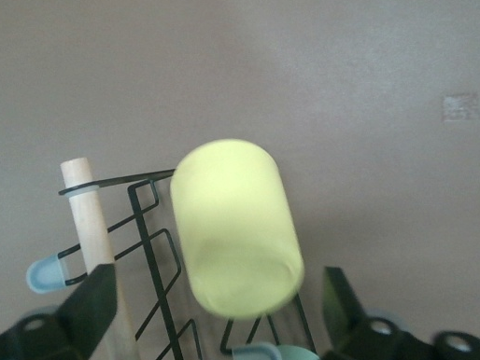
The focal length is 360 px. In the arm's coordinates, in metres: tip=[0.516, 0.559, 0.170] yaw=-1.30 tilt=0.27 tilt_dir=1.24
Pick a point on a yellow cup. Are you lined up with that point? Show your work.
Yellow cup: pixel (236, 227)
Going straight down, the gripper lands at: (238, 258)
Gap right in the picture ~ -0.001 m
Gap up in the picture ~ 0.017 m
Picture right, in the arm's axes = (cos(yaw), sin(yaw)) = (cos(-1.30), sin(-1.30)) = (0.267, -0.964)
Picture up, in the arm's axes = (-sin(yaw), cos(yaw)) = (0.964, 0.267)
Move = gap right * picture right + gap up * picture up = -0.001 * (0.267, -0.964) + 0.017 * (0.964, 0.267) = (0.016, 0.006) m
New position = tip + move = (0.516, 0.559) + (0.016, 0.006) = (0.532, 0.565) m
Length of the move = sqrt(0.016**2 + 0.006**2) = 0.017 m
Lined up (within 0.02 m)? 0.017 < 0.02, so yes
